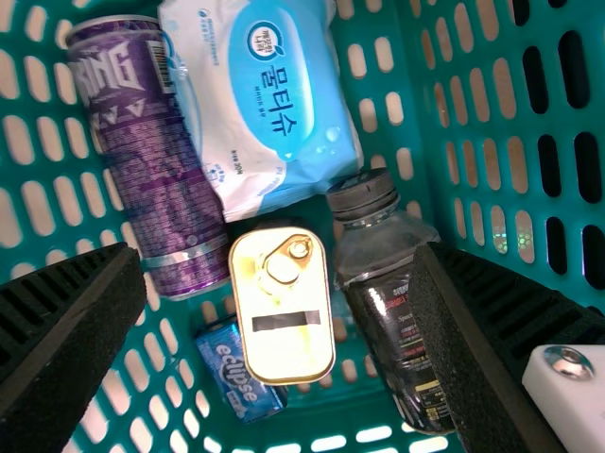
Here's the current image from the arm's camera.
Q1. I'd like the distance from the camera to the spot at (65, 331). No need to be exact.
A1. 78 millimeters

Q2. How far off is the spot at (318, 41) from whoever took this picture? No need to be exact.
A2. 202 millimeters

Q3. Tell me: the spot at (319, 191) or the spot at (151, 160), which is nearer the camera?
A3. the spot at (151, 160)

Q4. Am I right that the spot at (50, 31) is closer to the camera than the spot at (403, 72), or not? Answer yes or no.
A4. yes

